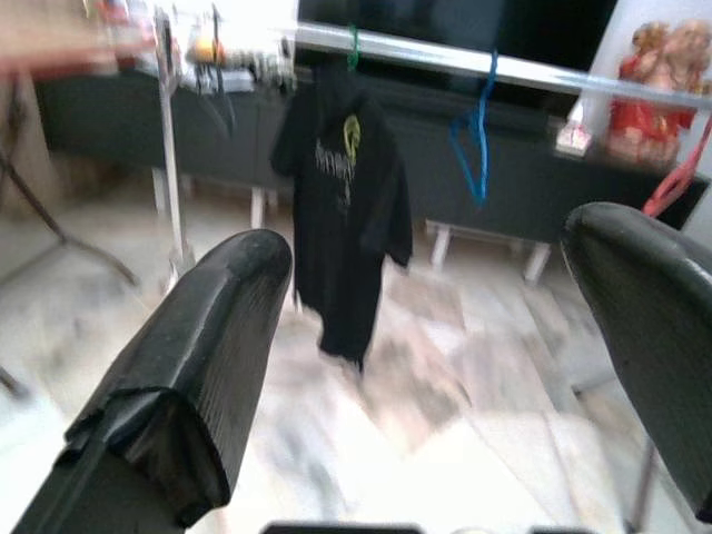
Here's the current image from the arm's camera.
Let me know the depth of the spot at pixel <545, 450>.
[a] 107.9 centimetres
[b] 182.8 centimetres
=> [a] 107.9 centimetres
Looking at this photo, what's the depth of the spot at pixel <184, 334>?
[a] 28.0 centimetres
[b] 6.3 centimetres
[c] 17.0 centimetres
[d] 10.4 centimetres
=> [b] 6.3 centimetres
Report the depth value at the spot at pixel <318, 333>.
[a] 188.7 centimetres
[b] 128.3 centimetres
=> [b] 128.3 centimetres
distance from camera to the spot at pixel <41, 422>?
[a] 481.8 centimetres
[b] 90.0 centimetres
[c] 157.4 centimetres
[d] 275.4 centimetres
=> [b] 90.0 centimetres
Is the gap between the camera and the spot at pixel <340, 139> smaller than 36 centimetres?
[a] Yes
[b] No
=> [b] No
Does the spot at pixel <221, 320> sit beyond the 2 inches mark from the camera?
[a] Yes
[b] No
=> [a] Yes
